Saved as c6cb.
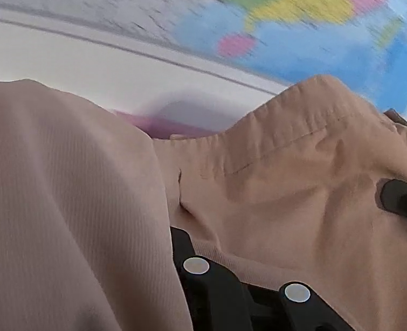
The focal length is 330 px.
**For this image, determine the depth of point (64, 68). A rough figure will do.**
About 31 cm.

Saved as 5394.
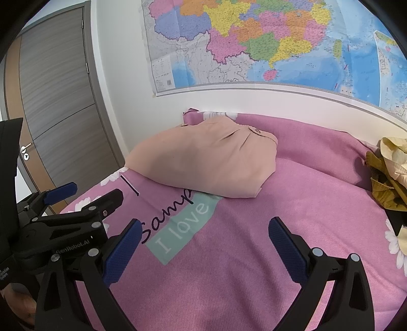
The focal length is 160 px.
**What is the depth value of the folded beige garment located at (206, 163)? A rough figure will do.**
About 26 cm.

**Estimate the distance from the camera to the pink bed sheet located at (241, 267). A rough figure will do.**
About 15 cm.

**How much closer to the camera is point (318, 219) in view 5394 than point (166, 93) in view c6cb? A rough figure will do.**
17 cm.

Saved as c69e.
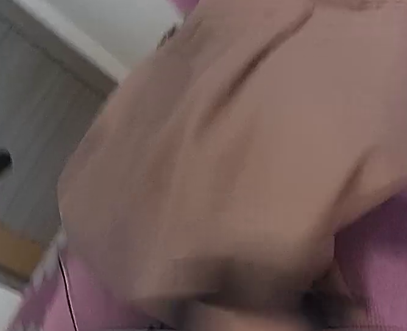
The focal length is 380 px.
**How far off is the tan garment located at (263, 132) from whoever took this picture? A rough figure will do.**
About 16 cm.

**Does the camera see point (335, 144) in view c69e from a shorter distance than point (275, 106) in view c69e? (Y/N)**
Y.

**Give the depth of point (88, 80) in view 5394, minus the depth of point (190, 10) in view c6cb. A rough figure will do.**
51 cm.

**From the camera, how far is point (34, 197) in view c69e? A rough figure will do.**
About 130 cm.

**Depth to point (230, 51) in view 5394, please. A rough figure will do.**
About 31 cm.

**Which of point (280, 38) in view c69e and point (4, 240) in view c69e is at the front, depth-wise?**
Point (280, 38) in view c69e.

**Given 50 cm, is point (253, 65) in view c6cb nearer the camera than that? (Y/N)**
Y.

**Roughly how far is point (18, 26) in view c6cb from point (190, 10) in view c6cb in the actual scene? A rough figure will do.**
About 17 cm.

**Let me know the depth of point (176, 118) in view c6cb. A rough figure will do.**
About 37 cm.

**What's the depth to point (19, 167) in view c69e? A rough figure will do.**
About 124 cm.

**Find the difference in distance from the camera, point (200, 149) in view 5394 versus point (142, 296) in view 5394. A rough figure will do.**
About 14 cm.

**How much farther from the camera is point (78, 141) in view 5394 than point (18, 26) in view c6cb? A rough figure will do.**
65 cm.

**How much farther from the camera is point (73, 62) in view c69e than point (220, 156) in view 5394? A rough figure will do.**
96 cm.

